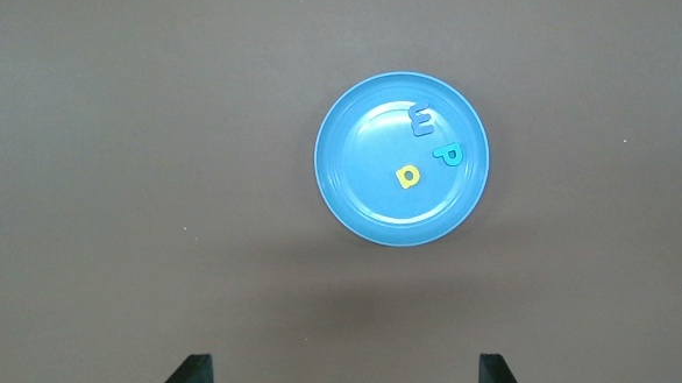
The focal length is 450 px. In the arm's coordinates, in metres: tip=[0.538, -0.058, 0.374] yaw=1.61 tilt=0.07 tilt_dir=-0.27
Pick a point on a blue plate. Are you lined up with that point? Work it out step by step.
Blue plate: at (402, 144)
Going straight down, the gripper lands at: (373, 198)
Offset right in the picture ≈ 0.034 m
Offset up in the picture ≈ 0.062 m
Picture right, in the arm's axes = (cos(yaw), sin(yaw)) = (cos(1.61), sin(1.61)) = (-0.039, 0.999)
Picture up, in the arm's axes = (-sin(yaw), cos(yaw)) = (-0.999, -0.039)
Move = offset right × picture right + offset up × picture up = 0.034 × (-0.039, 0.999) + 0.062 × (-0.999, -0.039) = (-0.063, 0.032) m
Goal = tip + move = (0.538, -0.058) + (-0.063, 0.032) = (0.475, -0.026) m
Length of the move = √((-0.063)² + 0.032²) = 0.071 m
Lined up (within 0.02 m)? 0.071 ≥ 0.02, so no
